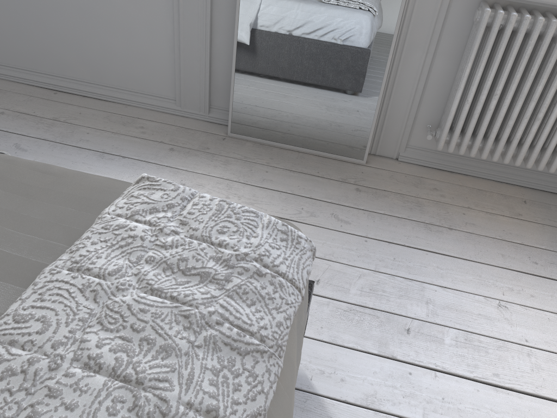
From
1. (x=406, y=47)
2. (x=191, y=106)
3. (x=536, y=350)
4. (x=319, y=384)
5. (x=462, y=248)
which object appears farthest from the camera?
(x=191, y=106)

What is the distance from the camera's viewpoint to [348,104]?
2.11m

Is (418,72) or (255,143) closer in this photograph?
(418,72)

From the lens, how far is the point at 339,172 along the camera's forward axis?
215cm

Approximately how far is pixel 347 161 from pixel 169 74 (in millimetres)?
960

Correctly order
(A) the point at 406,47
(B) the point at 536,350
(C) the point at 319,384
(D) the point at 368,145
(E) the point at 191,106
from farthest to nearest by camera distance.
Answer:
(E) the point at 191,106
(D) the point at 368,145
(A) the point at 406,47
(B) the point at 536,350
(C) the point at 319,384

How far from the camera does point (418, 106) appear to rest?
216 centimetres

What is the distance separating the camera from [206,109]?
2383 millimetres

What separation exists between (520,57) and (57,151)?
192 centimetres

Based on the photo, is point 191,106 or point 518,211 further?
point 191,106

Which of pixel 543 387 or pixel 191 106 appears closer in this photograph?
pixel 543 387

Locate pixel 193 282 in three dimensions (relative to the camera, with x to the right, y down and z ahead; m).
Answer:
(-0.13, 0.12, 0.75)

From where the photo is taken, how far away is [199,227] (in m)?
0.84

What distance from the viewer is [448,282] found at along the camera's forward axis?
166cm

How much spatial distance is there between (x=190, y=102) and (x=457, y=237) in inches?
55.0

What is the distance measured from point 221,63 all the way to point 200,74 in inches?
4.6

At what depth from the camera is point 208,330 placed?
2.22ft

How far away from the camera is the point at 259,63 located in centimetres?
210

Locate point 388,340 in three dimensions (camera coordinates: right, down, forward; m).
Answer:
(0.33, 0.40, 1.44)

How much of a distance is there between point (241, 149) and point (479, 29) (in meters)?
1.09

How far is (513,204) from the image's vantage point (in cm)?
209

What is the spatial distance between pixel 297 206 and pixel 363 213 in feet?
0.88

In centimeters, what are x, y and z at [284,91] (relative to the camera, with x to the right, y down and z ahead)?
(3, -52, 214)
